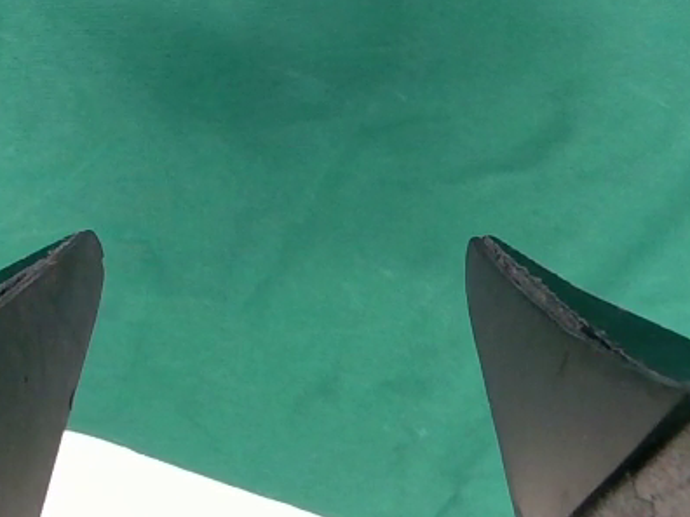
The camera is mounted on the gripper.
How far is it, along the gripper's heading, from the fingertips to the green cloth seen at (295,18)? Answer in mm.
75
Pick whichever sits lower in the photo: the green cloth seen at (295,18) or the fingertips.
the fingertips
